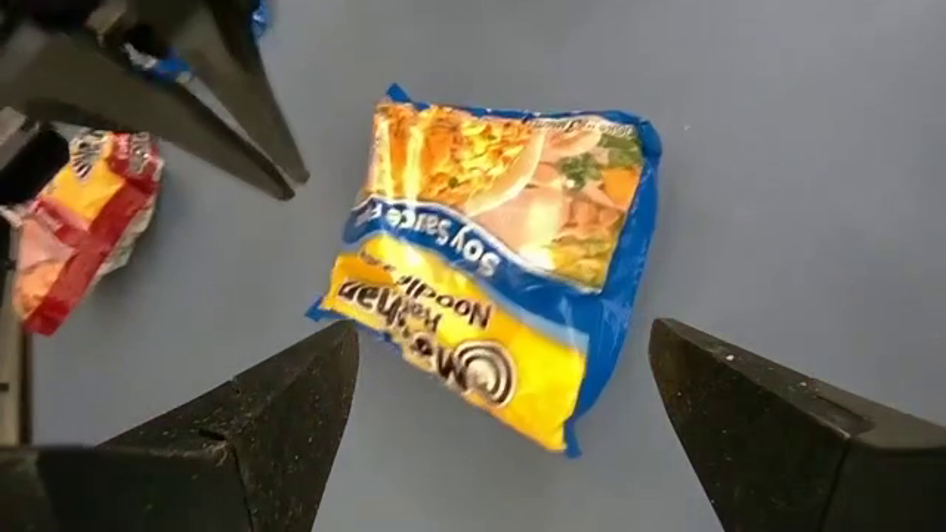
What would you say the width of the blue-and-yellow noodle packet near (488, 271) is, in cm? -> Around 11.0 cm.
